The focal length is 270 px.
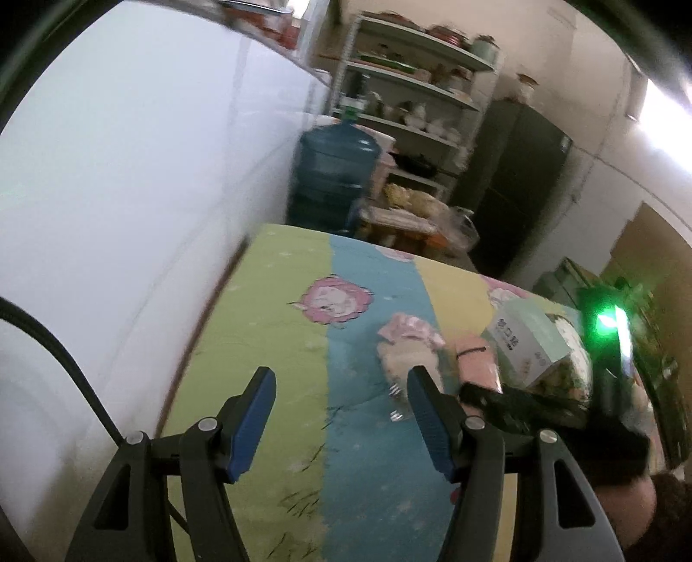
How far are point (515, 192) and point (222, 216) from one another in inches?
78.31

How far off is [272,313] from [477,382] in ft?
0.668

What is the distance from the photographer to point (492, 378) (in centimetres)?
20.8

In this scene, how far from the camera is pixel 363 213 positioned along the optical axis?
90.7 cm

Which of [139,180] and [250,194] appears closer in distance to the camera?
[139,180]

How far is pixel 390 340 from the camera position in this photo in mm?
233

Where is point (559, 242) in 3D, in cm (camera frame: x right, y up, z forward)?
(169.1, 46.5, 152.7)

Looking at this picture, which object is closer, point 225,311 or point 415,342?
point 415,342

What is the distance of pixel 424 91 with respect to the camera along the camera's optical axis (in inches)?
55.34

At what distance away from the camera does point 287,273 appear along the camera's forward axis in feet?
0.984

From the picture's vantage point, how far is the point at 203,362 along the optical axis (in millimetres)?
197

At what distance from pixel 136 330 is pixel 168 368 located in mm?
61

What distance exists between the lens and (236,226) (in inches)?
12.68

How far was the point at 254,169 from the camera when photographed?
337 mm

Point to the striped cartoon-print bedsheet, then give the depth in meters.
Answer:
[302,488], 0.147 meters

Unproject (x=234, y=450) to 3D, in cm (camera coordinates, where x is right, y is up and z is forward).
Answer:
(-3.3, -4.5, 6.7)

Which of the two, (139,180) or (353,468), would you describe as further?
(353,468)

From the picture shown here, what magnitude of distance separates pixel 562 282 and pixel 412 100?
1606 millimetres
